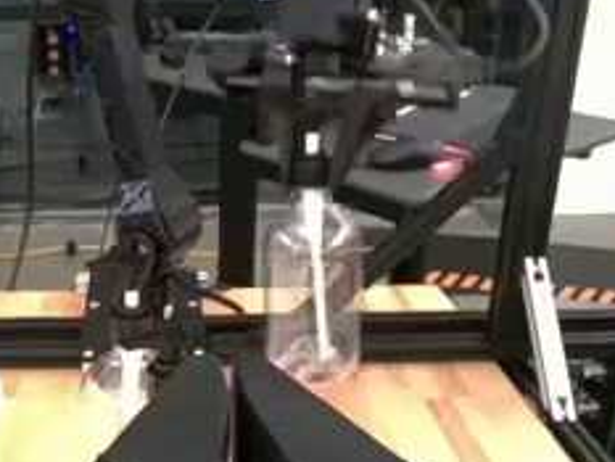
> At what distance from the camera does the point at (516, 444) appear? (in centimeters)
Depth: 75.8 centimeters.
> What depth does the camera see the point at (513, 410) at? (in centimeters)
Depth: 80.8 centimeters.
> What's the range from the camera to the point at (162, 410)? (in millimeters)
About 85 millimeters from the camera.
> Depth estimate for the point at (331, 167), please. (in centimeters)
Depth: 63.6 centimeters.
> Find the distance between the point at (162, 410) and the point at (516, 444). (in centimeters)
About 71.6 centimeters, straight-line.
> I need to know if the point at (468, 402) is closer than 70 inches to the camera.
Yes.
